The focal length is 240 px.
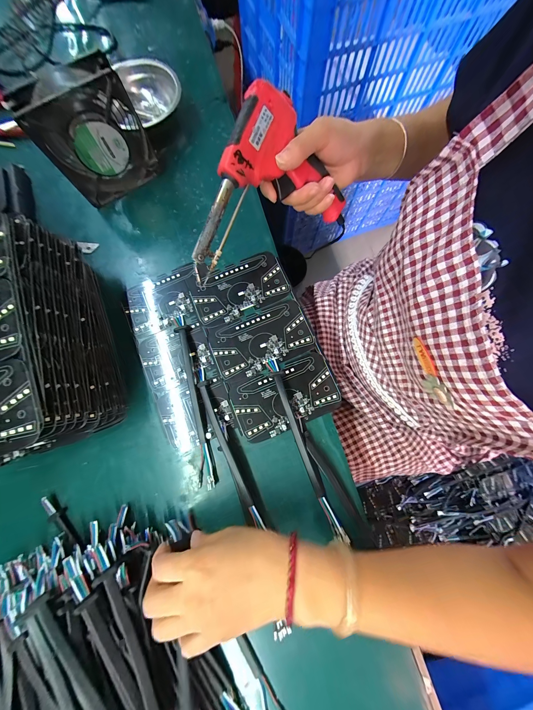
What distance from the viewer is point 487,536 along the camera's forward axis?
0.660 meters

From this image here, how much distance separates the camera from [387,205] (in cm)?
105.1

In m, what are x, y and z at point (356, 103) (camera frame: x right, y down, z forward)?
(0.224, -0.628, 0.587)

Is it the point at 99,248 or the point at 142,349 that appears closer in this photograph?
the point at 142,349

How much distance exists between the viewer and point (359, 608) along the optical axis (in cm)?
18.6

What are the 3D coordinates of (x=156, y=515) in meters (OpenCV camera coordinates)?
(-0.128, 0.188, 0.274)

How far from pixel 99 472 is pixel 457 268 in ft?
1.385

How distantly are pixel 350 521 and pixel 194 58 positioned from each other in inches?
31.05

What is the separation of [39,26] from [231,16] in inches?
38.32

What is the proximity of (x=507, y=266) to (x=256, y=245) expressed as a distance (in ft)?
0.888

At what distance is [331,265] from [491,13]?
79.8 cm

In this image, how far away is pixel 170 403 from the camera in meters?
0.302

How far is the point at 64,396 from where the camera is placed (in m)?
0.230

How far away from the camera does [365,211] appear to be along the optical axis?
101.2 cm

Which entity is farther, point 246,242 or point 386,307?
point 246,242

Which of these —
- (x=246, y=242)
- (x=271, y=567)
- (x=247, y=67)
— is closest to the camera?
(x=271, y=567)

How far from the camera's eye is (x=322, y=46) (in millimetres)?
464

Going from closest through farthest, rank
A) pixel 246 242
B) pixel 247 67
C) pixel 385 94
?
pixel 246 242
pixel 385 94
pixel 247 67

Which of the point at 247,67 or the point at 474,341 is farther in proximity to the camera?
the point at 247,67

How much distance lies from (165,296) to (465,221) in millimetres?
328

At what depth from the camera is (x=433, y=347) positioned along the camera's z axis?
8.34 inches

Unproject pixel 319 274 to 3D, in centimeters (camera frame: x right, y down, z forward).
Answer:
(28.3, -42.8, 125.4)

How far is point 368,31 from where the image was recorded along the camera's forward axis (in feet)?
1.537
